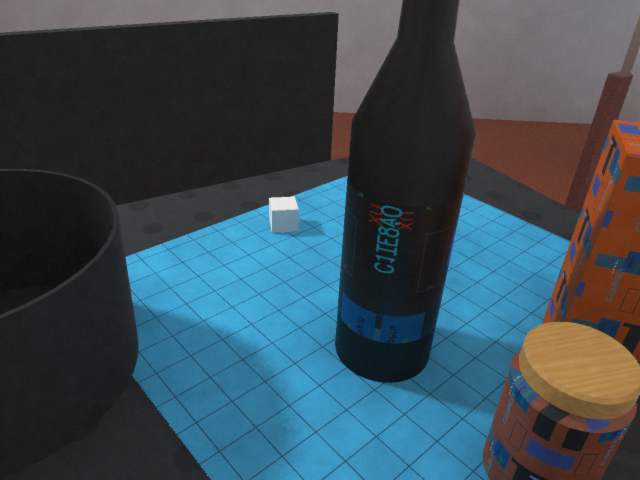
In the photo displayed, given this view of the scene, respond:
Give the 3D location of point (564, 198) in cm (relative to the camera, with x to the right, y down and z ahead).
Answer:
(123.1, -20.9, 265.8)

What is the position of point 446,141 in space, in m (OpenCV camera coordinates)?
(0.071, -0.055, 0.296)

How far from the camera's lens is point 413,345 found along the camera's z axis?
14.89 inches

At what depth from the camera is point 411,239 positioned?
326mm

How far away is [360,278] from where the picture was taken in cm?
35.5

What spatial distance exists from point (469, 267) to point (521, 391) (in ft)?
0.83

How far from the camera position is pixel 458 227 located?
0.59 meters

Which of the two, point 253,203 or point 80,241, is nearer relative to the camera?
point 80,241

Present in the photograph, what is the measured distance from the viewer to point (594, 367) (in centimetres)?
27.3

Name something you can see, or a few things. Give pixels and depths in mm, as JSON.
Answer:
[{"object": "block", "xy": [283, 214], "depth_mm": 554}]

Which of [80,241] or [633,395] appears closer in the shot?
[633,395]

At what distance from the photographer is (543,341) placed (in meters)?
0.29

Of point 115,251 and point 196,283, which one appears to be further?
point 196,283

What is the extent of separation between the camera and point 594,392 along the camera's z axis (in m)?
0.26

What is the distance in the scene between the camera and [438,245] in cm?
33.5

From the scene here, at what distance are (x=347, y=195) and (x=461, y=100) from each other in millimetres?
93

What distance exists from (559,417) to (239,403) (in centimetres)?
20.9
